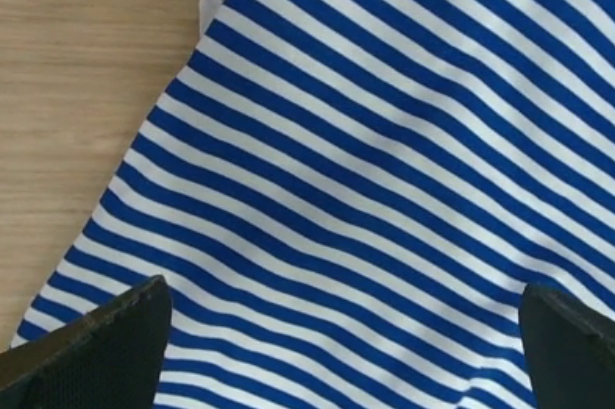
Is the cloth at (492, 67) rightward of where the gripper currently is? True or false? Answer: True.
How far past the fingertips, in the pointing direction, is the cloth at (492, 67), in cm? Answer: It's 7.8 cm.
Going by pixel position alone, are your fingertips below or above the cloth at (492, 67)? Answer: In the image, the fingertips are below the cloth at (492, 67).
